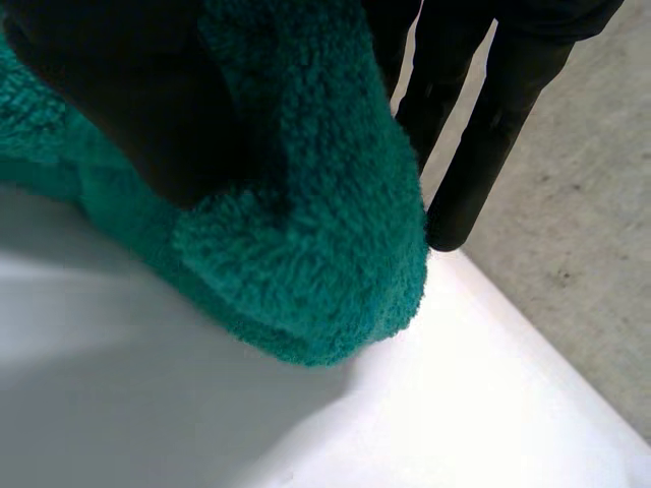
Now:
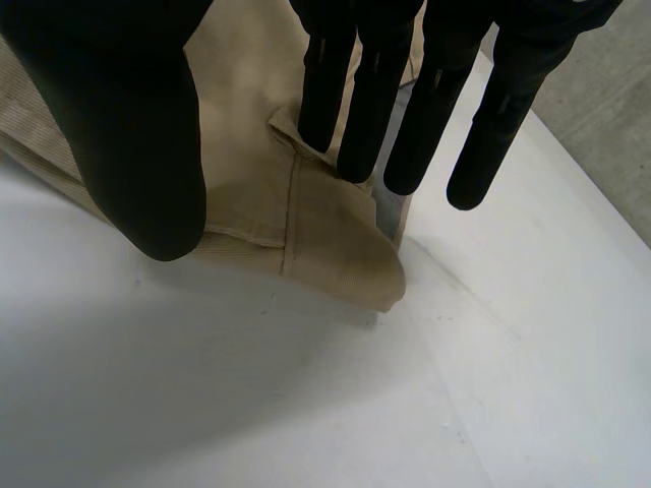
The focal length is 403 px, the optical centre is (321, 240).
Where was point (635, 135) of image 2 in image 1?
[486, 203]
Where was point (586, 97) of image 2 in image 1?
[439, 168]
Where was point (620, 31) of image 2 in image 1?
[457, 109]
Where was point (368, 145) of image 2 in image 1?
moved
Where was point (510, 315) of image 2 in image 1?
out of view
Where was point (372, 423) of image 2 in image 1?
out of view
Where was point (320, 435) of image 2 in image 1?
out of view
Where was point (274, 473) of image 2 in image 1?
out of view
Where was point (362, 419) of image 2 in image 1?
out of view
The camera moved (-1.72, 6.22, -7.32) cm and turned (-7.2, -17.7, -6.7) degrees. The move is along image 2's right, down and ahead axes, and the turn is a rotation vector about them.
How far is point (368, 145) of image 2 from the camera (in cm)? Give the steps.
In image 1: it moved, so can't triangulate
Estimated depth ≈ 14.0 cm
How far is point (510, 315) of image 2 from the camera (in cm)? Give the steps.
In image 1: out of view, so can't triangulate
Estimated depth ≈ 20.5 cm
